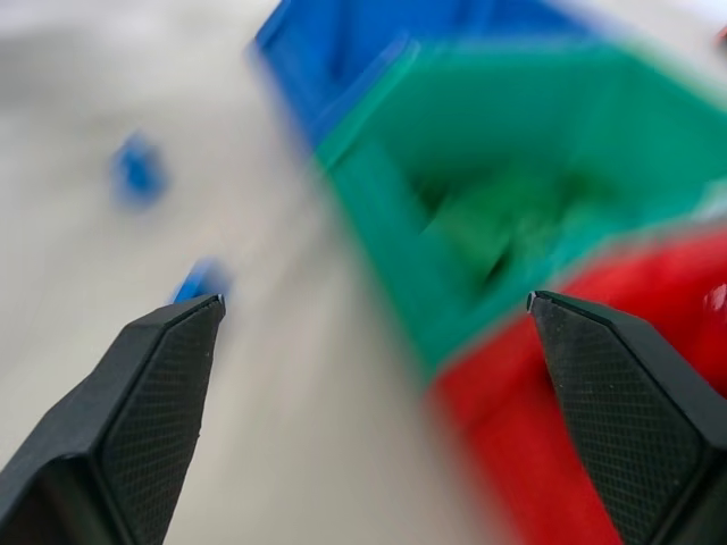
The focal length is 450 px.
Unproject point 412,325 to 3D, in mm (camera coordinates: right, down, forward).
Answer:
(20, 19, 162)

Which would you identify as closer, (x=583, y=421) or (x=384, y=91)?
(x=583, y=421)

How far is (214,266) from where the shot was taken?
0.206 m

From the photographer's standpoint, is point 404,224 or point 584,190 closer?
point 404,224

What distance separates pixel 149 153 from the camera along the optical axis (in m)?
0.250

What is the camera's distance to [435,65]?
0.618 ft

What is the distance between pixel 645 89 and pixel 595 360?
0.752 feet

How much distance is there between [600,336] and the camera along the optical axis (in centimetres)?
7.5

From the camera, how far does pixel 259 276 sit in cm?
22.1

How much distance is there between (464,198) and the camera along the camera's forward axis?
0.224 m

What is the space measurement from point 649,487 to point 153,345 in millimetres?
76

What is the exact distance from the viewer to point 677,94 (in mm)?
227

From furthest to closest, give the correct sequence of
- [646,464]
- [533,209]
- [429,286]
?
1. [533,209]
2. [429,286]
3. [646,464]

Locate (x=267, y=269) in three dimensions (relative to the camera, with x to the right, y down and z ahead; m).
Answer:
(-0.044, -0.001, 0.223)

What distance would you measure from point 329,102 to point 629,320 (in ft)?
0.584

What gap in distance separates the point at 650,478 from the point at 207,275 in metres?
0.179

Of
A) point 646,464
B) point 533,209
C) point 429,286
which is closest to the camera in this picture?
point 646,464

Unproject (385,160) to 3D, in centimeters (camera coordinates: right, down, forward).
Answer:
(1.3, -5.2, 21.1)

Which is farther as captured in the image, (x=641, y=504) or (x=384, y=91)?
(x=384, y=91)

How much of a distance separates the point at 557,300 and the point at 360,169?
12.4cm

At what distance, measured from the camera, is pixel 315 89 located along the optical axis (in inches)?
9.13

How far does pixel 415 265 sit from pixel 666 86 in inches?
6.94

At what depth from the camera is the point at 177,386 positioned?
0.074 meters
